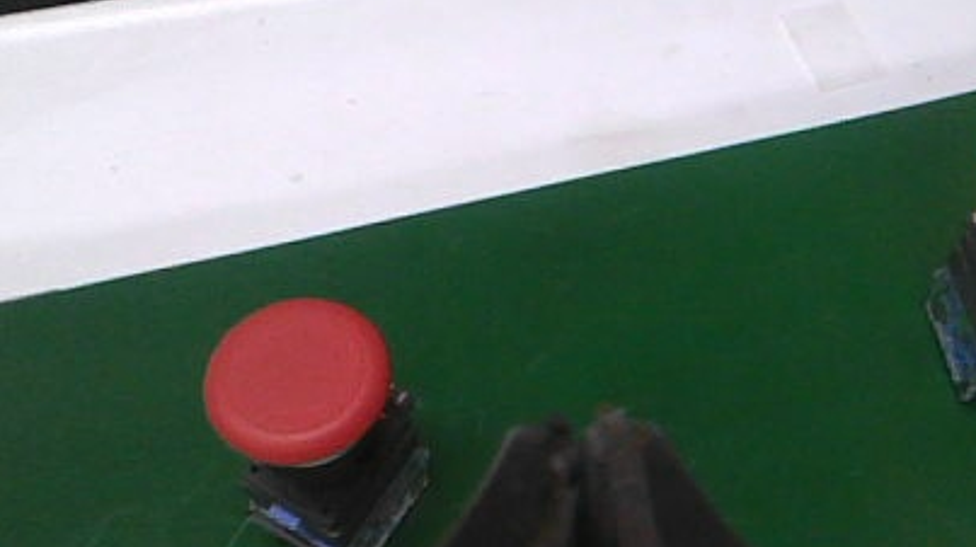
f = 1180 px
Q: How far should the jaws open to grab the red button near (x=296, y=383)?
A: 0.038 m.
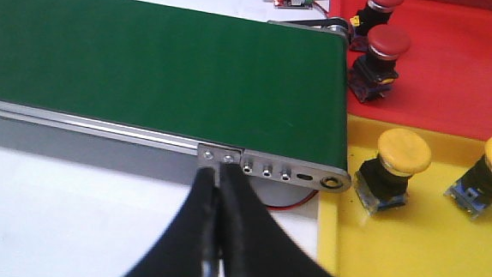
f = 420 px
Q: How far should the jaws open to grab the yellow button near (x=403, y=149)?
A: 0.036 m.
